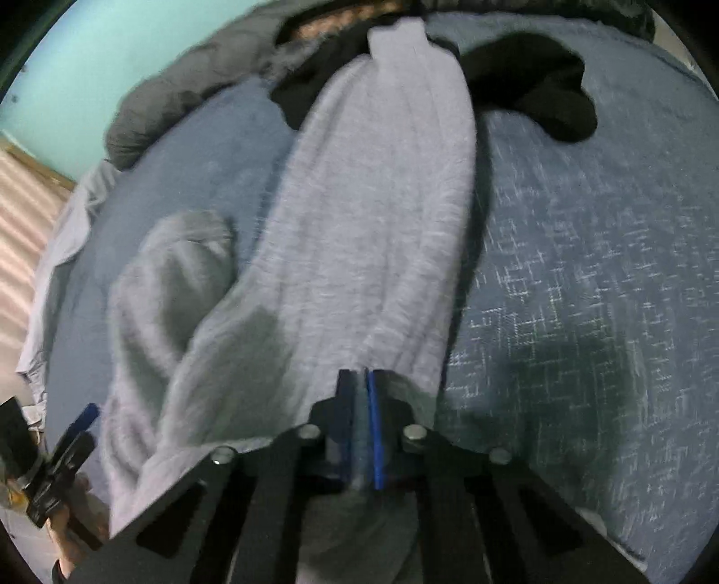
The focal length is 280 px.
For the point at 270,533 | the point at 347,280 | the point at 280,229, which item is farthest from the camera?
the point at 280,229

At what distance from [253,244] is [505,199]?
19.3cm

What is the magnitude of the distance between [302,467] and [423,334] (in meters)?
0.08

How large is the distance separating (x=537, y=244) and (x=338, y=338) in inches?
4.96

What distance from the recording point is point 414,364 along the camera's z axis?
12.7 cm

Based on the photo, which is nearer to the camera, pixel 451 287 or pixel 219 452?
pixel 219 452

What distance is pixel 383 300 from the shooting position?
0.474ft

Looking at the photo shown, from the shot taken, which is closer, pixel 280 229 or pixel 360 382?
pixel 360 382

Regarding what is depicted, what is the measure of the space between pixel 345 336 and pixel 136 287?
152 millimetres

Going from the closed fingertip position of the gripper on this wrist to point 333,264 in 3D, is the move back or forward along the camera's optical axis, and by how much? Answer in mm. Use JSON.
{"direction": "forward", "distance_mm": 33}

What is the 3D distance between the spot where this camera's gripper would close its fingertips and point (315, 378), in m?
0.03

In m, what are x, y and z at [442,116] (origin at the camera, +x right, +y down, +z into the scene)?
(0.060, -0.139, 0.156)

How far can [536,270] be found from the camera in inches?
5.01

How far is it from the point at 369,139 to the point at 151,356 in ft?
0.69

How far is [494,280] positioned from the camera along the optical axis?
0.14 metres

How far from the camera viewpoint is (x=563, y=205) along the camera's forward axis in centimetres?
13.0

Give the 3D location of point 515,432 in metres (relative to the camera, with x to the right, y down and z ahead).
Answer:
(0.073, 0.058, 0.105)

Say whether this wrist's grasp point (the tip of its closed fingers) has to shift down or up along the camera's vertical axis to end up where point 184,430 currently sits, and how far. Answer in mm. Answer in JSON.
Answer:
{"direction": "down", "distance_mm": 20}

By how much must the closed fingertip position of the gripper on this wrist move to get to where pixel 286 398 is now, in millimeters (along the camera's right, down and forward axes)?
(-41, 12, 14)

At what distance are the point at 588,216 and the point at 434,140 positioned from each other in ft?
0.37

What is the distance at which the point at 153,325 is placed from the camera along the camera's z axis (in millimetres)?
135

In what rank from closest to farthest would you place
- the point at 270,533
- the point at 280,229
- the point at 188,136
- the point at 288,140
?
the point at 270,533, the point at 280,229, the point at 288,140, the point at 188,136

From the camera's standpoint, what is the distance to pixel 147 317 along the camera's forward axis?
0.14 meters

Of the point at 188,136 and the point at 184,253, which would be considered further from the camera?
the point at 188,136

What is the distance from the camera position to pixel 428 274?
0.429 ft

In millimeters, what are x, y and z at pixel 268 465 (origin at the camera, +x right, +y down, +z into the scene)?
(-25, 43, 64)

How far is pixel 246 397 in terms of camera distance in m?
0.13
